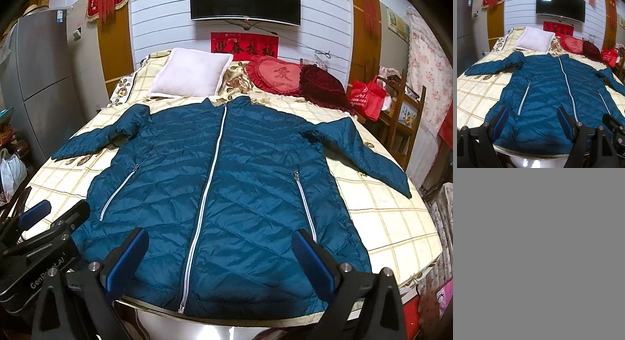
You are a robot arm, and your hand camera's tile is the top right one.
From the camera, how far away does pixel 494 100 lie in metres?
0.28

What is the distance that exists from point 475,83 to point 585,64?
79.1cm

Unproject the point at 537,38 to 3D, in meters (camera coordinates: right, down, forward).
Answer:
(-0.031, -0.530, 0.856)

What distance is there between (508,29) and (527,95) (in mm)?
1309

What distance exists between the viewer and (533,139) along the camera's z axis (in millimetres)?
162

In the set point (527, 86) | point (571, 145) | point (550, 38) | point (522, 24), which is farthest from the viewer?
point (522, 24)

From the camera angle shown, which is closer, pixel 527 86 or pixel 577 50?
pixel 527 86

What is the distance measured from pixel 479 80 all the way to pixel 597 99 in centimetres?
60.5

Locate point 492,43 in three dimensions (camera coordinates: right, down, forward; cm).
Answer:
(-85.6, -74.7, 115.4)

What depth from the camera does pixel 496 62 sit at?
49.5 cm

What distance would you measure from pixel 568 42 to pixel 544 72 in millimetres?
965

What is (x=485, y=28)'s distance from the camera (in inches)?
38.15

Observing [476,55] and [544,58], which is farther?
[476,55]

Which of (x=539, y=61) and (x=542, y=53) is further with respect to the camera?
(x=542, y=53)

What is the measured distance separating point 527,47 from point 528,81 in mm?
641

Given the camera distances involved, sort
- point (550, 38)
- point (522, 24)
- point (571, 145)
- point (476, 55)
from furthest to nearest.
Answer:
point (476, 55) > point (522, 24) > point (550, 38) > point (571, 145)

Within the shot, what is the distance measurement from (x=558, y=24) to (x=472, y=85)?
1.33 metres

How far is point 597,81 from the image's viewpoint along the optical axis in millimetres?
409

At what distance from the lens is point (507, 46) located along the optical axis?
2.989 feet

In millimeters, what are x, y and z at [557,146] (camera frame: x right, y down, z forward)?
(44, 150, 155)

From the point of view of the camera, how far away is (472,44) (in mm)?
1055

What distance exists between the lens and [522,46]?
0.85 metres

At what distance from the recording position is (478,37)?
1.06 metres
